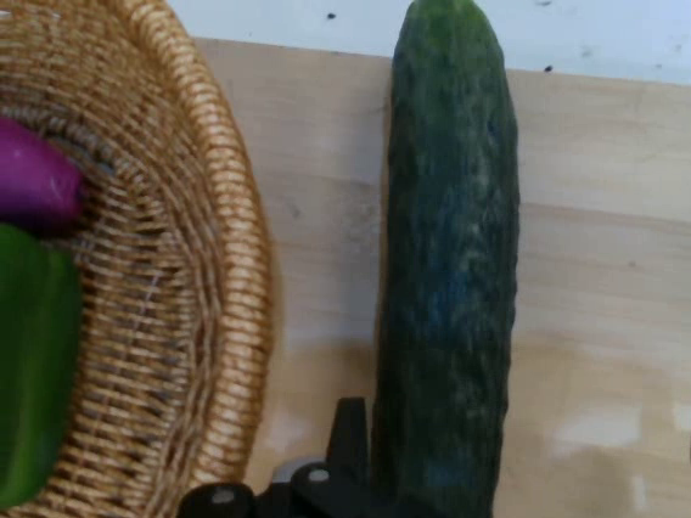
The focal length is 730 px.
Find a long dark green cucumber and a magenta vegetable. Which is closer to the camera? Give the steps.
Long dark green cucumber: pixel (450, 268), depth: about 18.6 cm
Magenta vegetable: pixel (35, 187), depth: about 22.2 cm
Depths: 18.6 < 22.2
Closer to the camera: long dark green cucumber
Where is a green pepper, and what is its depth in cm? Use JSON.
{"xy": [31, 365], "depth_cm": 20.8}
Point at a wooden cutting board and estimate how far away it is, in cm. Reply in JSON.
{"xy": [633, 242], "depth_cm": 23.3}
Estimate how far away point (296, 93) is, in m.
0.258
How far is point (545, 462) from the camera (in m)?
0.225
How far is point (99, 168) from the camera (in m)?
0.259
